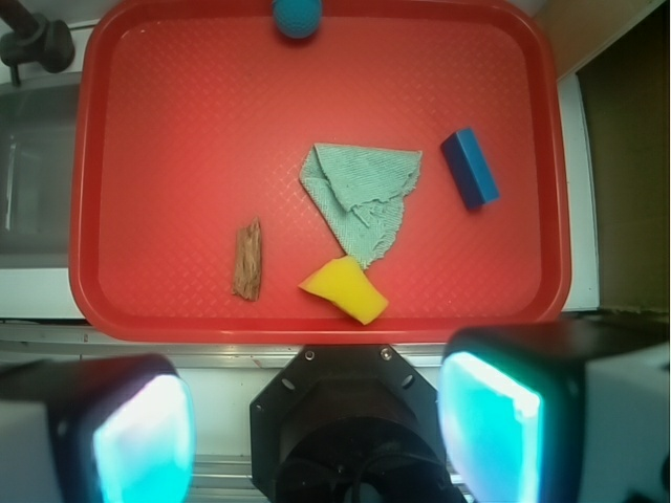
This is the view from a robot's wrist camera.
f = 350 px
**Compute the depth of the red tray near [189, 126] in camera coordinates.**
11.3 inches

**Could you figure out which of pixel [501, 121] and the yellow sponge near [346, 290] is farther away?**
pixel [501, 121]

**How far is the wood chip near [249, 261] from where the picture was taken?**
10.6 inches

